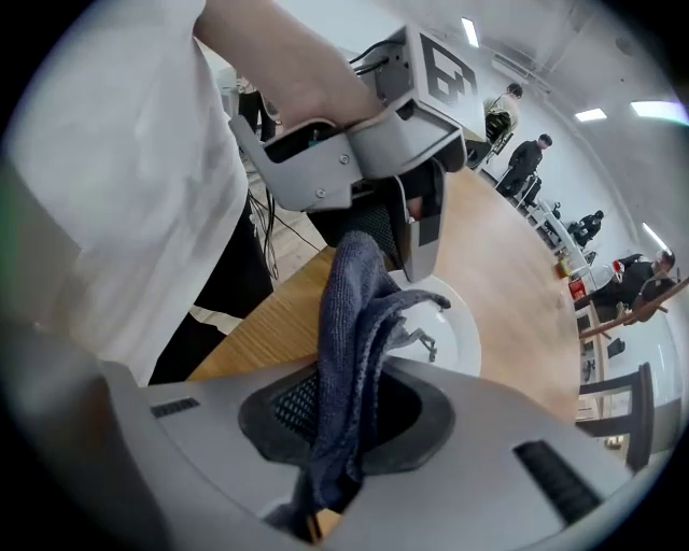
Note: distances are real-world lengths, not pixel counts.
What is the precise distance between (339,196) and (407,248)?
0.063m

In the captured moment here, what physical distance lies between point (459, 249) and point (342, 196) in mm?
218

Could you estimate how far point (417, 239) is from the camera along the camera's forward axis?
112 millimetres

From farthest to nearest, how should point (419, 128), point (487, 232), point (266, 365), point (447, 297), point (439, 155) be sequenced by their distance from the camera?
point (487, 232)
point (447, 297)
point (266, 365)
point (439, 155)
point (419, 128)

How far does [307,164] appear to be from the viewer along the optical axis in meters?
0.074

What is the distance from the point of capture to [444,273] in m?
0.191

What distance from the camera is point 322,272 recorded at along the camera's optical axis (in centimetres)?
15.7

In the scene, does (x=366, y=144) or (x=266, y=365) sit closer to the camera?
(x=366, y=144)

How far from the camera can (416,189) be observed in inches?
3.76

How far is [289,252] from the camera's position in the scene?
1.076 meters

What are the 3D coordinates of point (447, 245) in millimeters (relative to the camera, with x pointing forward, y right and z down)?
(218, 146, -40)

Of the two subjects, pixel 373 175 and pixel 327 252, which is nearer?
pixel 373 175

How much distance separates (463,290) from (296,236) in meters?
1.134

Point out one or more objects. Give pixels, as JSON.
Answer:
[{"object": "dark blue-grey cloth", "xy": [356, 313]}]

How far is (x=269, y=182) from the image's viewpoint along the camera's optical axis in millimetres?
74

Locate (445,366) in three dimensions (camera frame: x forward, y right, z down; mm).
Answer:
(135, 95, 92)

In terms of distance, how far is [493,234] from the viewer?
0.921 ft

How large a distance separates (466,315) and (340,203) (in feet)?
0.570
